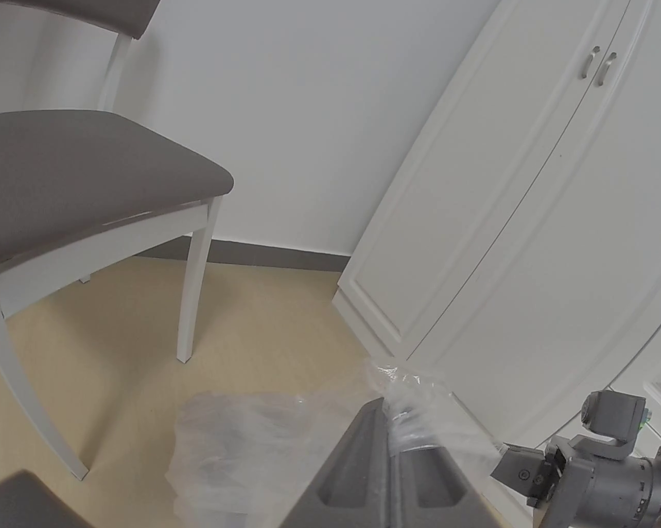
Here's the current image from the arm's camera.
| distance camera to the point at (238,140) | 733 millimeters |
| distance camera to the point at (419,357) | 686 millimeters |
| distance camera to the point at (246,342) | 711 millimeters |
| distance camera to the point at (279,116) | 742 millimeters |
| distance camera to the point at (503,227) | 528 millimeters |
